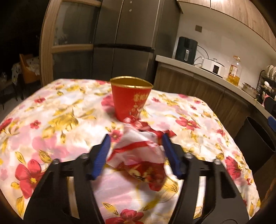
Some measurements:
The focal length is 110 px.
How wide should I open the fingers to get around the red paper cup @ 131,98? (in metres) 0.071 metres
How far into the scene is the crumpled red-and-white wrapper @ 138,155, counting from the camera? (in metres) 0.101 metres
